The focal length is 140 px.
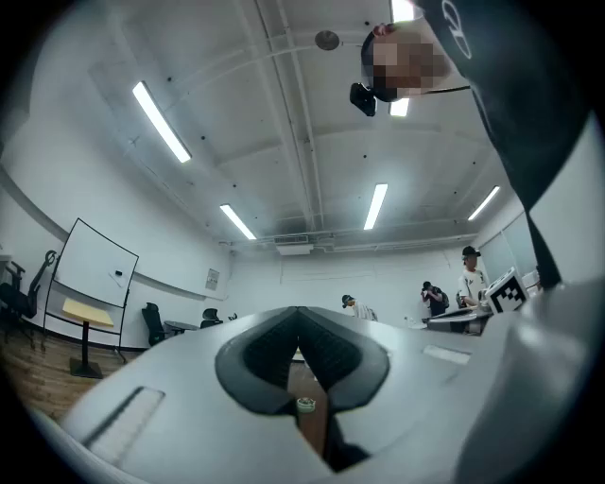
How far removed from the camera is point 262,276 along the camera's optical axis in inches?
164.66

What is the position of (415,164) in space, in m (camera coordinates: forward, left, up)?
(2.253, -2.413, 1.570)

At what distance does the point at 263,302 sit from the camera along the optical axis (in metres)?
3.803

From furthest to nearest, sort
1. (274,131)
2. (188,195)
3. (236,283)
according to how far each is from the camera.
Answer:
(236,283) → (188,195) → (274,131)

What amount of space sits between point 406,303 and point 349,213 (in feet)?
9.564

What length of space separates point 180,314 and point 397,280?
5.519 meters

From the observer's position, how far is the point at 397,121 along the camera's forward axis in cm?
160.8

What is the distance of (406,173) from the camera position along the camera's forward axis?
246.8 cm

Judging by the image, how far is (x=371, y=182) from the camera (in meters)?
2.773

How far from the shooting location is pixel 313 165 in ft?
8.013

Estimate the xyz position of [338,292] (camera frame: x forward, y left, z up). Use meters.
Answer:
(3.562, -1.056, -1.408)

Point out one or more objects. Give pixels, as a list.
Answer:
- lid [305,405]

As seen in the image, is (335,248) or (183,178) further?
(335,248)

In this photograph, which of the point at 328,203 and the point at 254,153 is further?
the point at 328,203

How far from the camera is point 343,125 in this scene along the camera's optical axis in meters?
1.803

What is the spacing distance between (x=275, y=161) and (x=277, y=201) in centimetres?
102.1

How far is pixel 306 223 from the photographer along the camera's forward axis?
375.6cm

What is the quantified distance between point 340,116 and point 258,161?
1.538 meters
